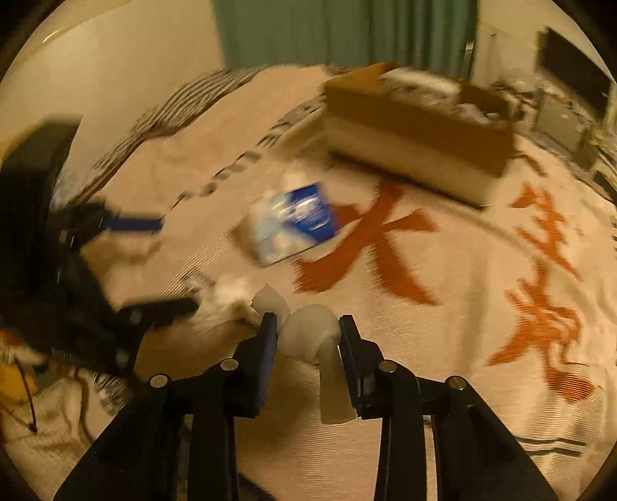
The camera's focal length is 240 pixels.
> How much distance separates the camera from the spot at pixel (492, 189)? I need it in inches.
7.2 in
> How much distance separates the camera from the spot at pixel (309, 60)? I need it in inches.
41.1 in
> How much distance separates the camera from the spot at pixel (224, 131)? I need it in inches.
13.9 in
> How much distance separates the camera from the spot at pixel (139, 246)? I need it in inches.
9.1 in
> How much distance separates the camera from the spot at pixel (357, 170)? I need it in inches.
10.9 in
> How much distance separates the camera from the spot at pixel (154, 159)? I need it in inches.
12.7 in
